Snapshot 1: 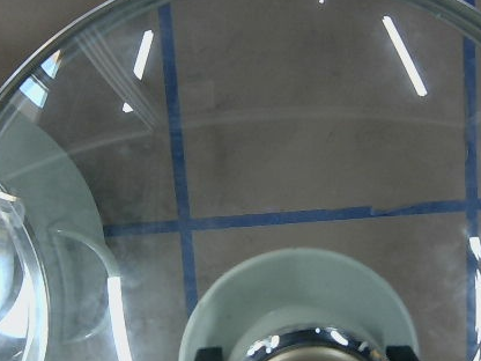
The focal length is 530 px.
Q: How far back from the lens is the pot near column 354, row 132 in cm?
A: Around 42.3 cm.
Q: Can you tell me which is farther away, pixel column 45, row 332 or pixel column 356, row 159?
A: Pixel column 356, row 159.
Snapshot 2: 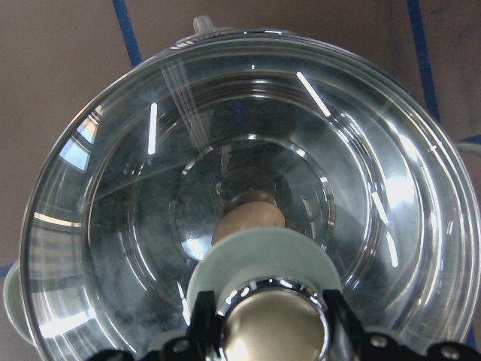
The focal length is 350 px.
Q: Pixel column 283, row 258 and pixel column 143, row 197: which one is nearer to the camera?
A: Pixel column 283, row 258.
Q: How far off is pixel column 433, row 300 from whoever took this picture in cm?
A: Around 19.7 cm.
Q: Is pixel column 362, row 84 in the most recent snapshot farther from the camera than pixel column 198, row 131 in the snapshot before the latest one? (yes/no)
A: No.
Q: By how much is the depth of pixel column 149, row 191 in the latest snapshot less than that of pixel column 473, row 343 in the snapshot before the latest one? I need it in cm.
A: 20.7 cm.
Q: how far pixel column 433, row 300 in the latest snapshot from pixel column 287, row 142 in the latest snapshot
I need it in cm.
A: Around 13.1 cm.
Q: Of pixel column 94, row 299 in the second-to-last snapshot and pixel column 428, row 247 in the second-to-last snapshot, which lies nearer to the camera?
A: Pixel column 94, row 299 in the second-to-last snapshot.
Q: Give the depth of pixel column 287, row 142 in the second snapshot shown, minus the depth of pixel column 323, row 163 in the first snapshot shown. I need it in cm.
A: -18.7 cm.
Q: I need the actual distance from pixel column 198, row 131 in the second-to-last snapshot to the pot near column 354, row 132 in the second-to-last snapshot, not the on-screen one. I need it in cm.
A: Around 12.4 cm.
